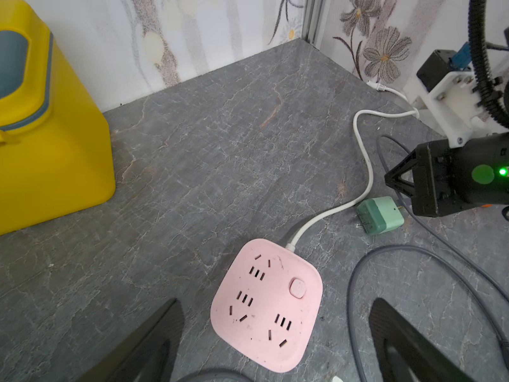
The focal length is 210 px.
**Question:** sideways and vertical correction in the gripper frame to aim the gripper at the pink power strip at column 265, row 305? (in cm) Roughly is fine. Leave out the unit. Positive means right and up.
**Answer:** -1, -10

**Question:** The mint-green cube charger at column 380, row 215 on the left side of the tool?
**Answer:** No.

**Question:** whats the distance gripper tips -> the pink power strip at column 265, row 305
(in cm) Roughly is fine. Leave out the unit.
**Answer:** 13

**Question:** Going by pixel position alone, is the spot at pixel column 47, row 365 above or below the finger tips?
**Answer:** Below.

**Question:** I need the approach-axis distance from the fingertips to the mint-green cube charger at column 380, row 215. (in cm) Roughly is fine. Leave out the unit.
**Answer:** 16

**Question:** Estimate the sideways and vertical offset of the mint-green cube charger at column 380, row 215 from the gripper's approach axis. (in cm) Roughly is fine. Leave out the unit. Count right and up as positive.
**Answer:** 13, -6

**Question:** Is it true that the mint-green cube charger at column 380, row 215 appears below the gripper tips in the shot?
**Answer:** No.

